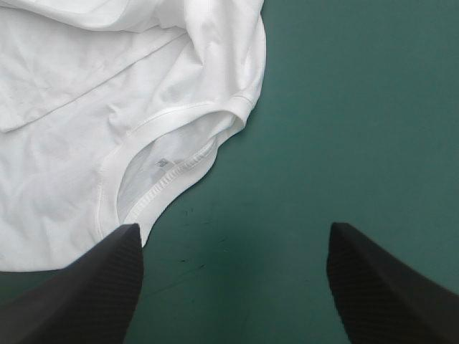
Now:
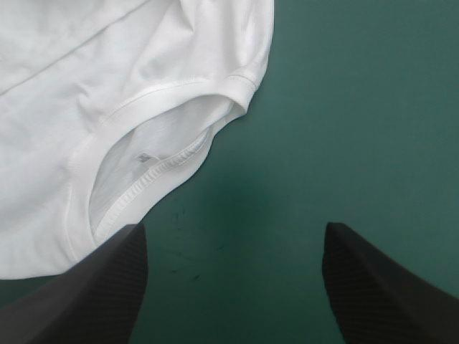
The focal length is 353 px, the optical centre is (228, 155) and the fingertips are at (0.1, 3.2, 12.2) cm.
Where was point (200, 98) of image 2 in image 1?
[208, 115]
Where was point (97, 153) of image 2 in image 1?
[123, 160]
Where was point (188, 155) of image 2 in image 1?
[199, 159]
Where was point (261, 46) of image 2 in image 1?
[256, 76]
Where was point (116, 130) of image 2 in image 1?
[139, 142]
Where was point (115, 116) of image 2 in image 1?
[139, 130]
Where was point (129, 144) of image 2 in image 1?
[150, 152]
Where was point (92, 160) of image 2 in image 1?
[119, 165]
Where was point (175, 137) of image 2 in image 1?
[187, 147]
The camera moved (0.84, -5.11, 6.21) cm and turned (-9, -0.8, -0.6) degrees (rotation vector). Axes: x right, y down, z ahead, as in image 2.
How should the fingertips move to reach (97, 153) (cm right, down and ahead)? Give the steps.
In image 1: (123, 160)
Lens distortion: small
With the camera's turn undone = (123, 160) rotated by (9, 0.8, 0.6) degrees = (128, 103)
Disparity in y = 103 - 153 = -50 px
Pixels from centre = 103 - 155 = -52 px
Depth = (focal length × move down - pixels from centre × move ahead) / disparity = (353 × (-5.11) - (-52) × 6.21) / (-50) = (-1803.83 - (-322.92)) / (-50) = -1480.91 / (-50) = 29.6 cm
Right of the camera = (x - centre x) × depth / focal length = (97 - 228) × 29.6 / 353 = -11.0 cm
Down from the camera = (y - centre y) × depth / focal length = (153 - 155) × 29.6 / 353 = -0.2 cm
From the fingertips = (right, down, depth) - fingertips = (-11.0, -0.2, 29.6) - (0.1, 3.2, 12.2) = (-11.1, -3.4, 17.4) cm
Would the fingertips close on that exact spot? no
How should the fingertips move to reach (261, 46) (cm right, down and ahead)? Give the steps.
In image 1: (256, 76)
Lens distortion: small
With the camera's turn undone = (256, 76) rotated by (9, 0.8, 0.6) degrees = (264, 15)
Disparity in y = 15 - 46 = -31 px
Pixels from centre = 15 - 155 = -140 px
Depth = (focal length × move down - pixels from centre × move ahead) / disparity = (353 × (-5.11) - (-140) × 6.21) / (-31) = (-1803.83 - (-869.4)) / (-31) = -934.43 / (-31) = 30.1 cm
Right of the camera = (x - centre x) × depth / focal length = (261 - 228) × 30.1 / 353 = 2.8 cm
Down from the camera = (y - centre y) × depth / focal length = (46 - 155) × 30.1 / 353 = -9.3 cm
From the fingertips = (right, down, depth) - fingertips = (2.8, -9.3, 30.1) - (0.1, 3.2, 12.2) = (2.7, -12.5, 17.9) cm
Would the fingertips close on that exact spot? no
